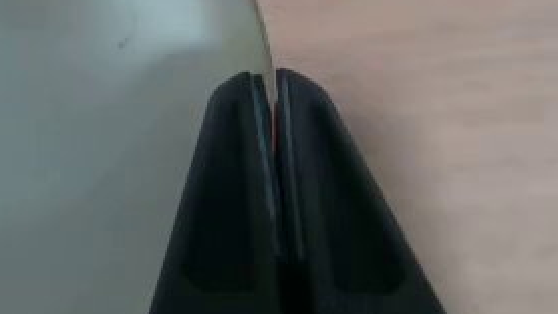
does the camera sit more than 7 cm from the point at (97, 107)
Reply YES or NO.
YES
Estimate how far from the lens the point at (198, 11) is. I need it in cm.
Depth: 14.9 cm.
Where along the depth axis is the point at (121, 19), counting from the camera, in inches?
Roughly 6.0 in from the viewpoint.
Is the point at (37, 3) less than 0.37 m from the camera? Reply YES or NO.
YES
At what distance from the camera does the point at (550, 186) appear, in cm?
The depth is 15.3 cm.
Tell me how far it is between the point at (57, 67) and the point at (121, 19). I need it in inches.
I get 0.8 in.
